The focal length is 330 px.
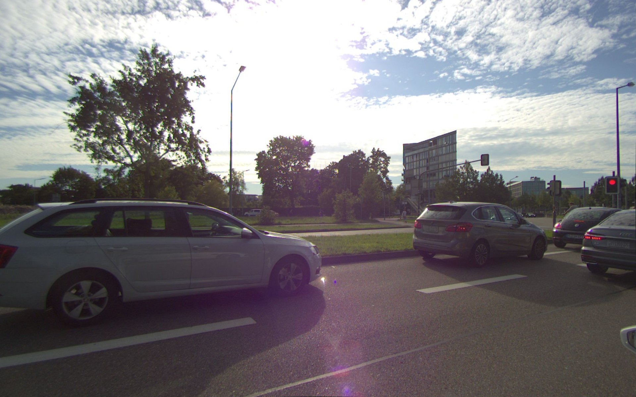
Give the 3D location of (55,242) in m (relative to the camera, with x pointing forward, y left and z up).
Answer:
(3.77, 3.06, -0.47)

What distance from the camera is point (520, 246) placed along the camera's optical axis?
8917 mm

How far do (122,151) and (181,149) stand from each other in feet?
10.6

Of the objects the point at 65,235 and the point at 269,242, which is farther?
the point at 269,242

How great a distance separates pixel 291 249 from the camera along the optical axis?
523 cm

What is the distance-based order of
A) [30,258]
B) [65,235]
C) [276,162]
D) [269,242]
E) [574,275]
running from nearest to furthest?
1. [30,258]
2. [65,235]
3. [269,242]
4. [574,275]
5. [276,162]

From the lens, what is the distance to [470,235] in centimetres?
773

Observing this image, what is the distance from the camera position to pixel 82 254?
3.83m

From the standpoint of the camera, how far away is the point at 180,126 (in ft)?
66.2

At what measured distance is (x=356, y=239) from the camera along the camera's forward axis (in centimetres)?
1123

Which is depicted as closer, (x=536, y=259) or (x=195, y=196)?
(x=536, y=259)

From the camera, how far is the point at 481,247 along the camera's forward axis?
8.10m

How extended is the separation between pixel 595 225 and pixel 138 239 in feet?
27.9

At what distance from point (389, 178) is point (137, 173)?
59.1 metres

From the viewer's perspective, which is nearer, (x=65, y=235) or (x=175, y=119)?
(x=65, y=235)

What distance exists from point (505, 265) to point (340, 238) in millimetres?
5045

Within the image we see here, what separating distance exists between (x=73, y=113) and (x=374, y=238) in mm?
16609

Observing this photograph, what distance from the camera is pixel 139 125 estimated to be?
70.7 ft

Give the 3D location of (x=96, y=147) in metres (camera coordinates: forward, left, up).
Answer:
(20.29, 13.91, 3.20)

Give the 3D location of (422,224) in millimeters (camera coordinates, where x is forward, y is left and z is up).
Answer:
(8304, -2589, -578)

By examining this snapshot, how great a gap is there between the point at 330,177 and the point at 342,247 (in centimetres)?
6905

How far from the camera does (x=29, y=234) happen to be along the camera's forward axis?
145 inches

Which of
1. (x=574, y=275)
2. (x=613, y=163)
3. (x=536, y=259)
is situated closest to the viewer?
(x=574, y=275)
